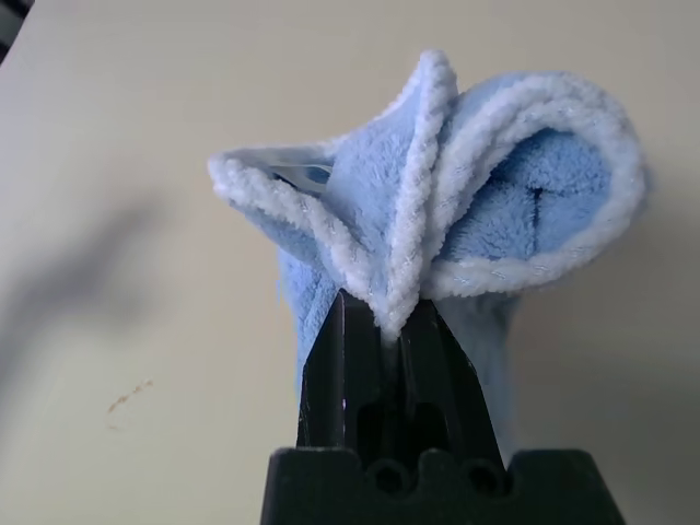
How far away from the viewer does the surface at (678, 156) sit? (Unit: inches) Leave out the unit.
8.0

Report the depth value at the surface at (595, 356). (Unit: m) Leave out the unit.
0.193

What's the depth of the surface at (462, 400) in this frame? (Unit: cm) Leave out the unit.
8.1

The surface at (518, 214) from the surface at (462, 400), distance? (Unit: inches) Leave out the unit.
2.1

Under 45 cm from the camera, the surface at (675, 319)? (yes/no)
yes

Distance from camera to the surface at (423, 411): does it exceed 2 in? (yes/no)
yes

